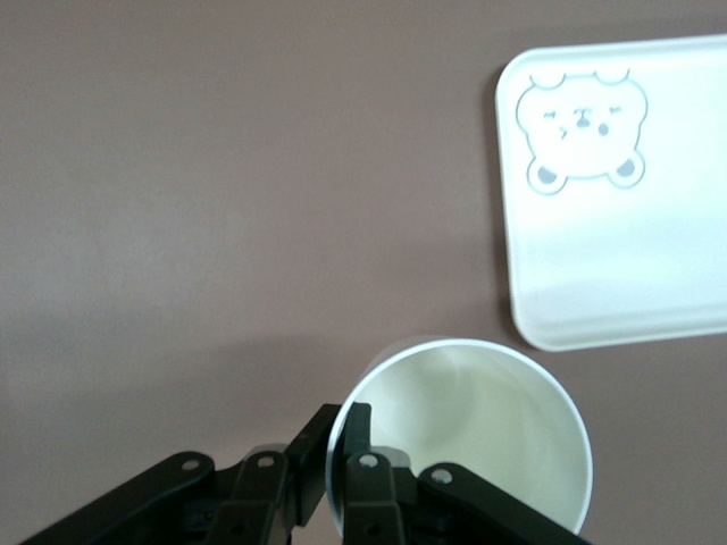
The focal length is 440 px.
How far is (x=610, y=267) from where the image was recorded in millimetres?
336

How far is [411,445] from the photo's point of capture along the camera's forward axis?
0.21 m

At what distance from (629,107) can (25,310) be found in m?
0.47

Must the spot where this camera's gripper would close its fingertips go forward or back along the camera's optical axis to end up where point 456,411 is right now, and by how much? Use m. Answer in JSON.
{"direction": "forward", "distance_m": 0.040}

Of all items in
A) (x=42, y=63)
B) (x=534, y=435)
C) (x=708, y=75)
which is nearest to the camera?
(x=534, y=435)

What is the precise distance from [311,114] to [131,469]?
0.30 metres

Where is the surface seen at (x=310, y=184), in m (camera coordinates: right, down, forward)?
(-0.042, -0.069, 0.325)

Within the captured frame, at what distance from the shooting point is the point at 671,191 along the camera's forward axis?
33.7 centimetres

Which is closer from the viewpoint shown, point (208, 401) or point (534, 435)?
point (534, 435)

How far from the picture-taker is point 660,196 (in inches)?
13.25

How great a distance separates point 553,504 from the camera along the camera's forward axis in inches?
5.96

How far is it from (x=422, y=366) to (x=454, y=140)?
19.3 cm

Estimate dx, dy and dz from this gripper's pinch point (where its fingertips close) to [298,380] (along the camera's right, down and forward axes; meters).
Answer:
(-0.042, 0.016, 0.169)

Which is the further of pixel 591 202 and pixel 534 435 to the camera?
pixel 591 202

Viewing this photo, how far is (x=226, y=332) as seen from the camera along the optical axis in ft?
1.08

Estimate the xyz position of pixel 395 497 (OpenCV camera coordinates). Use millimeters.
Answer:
(7, 52, 104)

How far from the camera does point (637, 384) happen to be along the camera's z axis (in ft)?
1.14

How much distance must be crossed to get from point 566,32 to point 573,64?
25 millimetres

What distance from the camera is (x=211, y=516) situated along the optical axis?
10.3 centimetres

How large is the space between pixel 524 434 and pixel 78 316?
0.31 metres

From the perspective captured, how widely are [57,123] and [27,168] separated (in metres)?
0.04

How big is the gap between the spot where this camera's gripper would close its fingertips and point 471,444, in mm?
68

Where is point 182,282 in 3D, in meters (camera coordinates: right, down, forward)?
(-0.136, 0.003, 0.324)

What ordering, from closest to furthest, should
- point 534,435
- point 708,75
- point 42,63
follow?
point 534,435 → point 42,63 → point 708,75

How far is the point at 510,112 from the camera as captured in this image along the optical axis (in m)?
0.33

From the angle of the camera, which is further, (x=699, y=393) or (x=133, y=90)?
(x=699, y=393)

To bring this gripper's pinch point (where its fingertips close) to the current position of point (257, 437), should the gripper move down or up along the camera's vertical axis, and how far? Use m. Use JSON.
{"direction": "down", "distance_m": 0.060}
